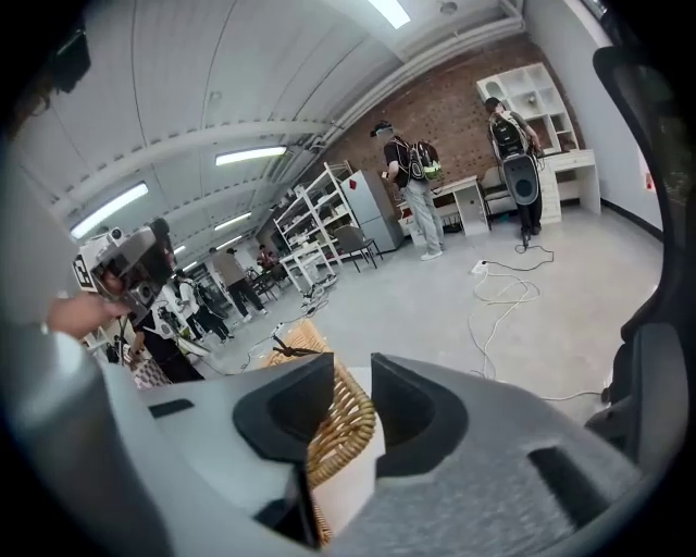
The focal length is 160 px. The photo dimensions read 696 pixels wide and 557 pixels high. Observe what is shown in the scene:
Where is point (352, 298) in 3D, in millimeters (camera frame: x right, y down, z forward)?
(28, 325, 2045)

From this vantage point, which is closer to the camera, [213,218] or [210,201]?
[210,201]

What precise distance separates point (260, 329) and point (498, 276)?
3.32 meters

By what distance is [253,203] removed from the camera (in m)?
4.62

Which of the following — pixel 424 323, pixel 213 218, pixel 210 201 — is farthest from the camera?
pixel 213 218

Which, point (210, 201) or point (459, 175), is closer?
point (459, 175)

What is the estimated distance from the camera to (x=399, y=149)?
4.754ft

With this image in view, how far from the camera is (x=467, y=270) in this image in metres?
1.40

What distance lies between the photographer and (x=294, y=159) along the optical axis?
310.4cm

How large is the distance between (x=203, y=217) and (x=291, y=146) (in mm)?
3124

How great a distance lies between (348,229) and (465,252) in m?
1.57

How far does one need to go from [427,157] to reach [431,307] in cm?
144.9

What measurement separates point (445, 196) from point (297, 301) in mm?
3169

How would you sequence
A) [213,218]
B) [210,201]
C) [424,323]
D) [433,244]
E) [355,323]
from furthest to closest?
[213,218] → [210,201] → [433,244] → [355,323] → [424,323]

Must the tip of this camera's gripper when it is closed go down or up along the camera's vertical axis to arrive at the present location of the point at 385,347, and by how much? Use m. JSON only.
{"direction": "down", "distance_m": 0.489}

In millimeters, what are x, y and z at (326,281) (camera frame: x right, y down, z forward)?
(-417, 145, 2836)

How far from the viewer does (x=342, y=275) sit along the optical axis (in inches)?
121.38

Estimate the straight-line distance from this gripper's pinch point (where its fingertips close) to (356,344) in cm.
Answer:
129.8

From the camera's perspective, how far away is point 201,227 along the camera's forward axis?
3.93 metres

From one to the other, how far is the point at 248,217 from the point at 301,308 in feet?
15.17

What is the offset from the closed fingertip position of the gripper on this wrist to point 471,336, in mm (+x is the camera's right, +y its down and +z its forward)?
(739, 334, 718)

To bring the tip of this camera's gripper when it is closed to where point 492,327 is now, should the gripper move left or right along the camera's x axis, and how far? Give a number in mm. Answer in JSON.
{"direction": "right", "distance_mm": 864}

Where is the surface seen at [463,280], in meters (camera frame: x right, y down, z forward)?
(1.022, 0.065, 1.308)

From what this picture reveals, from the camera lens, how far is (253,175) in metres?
3.31

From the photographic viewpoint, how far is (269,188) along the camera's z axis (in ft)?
13.94

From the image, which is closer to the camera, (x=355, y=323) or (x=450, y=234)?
(x=355, y=323)

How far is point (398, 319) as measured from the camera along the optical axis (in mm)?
1319
